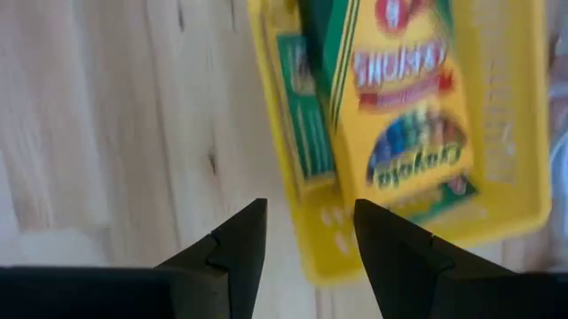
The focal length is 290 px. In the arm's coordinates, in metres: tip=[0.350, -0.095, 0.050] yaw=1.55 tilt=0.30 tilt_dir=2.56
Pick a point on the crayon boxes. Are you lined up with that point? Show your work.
Crayon boxes: at (405, 106)
Going straight down, the gripper lands at: (302, 199)
Error right in the picture ≈ 0.046 m
Error up in the picture ≈ 0.041 m
Picture right, in the arm's axes = (cos(yaw), sin(yaw)) = (cos(1.55), sin(1.55)) = (0.021, 1.000)
Picture up, in the arm's axes = (-sin(yaw), cos(yaw)) = (-1.000, 0.021)
Move = error right × picture right + error up × picture up = 0.046 × (0.021, 1.000) + 0.041 × (-1.000, 0.021) = (-0.040, 0.047) m
Goal = tip + move = (0.350, -0.095) + (-0.040, 0.047) = (0.310, -0.048) m
Length of the move = √((-0.040)² + 0.047²) = 0.062 m
Lined up (within 0.02 m)? 0.062 ≥ 0.02, so no
